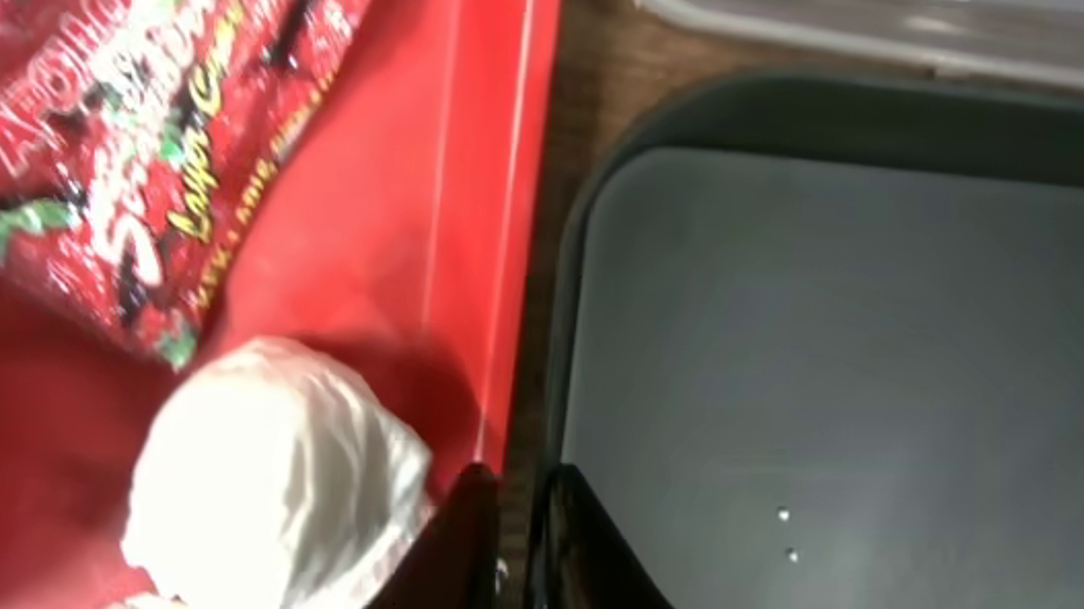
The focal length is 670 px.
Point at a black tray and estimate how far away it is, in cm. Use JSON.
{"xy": [856, 352], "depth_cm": 12.7}
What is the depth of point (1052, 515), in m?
0.135
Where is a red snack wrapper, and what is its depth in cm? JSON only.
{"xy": [136, 128], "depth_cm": 10.4}
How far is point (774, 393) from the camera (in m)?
0.127
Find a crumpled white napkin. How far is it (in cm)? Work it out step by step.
Pixel: (270, 468)
Endpoints: (132, 479), (426, 479)
Apparent size = 426 − 132 = 294 px
True size ≈ 3.9 cm
Depth = focal length × true size / apparent size = 670 × 3.9 / 294 = 8.9 cm
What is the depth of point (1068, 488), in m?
0.135
